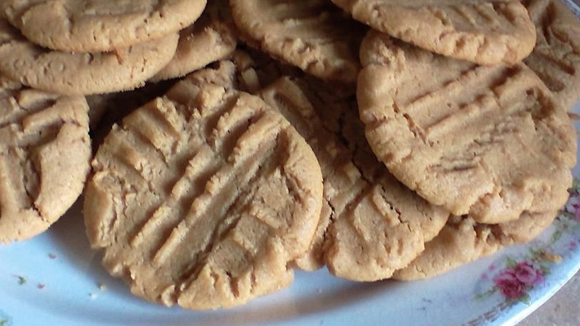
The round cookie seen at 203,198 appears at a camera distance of fourteen inches.
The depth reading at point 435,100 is fourteen inches.
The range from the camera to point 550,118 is fourteen inches.
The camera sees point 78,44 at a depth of fourteen inches.
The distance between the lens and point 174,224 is fourteen inches.
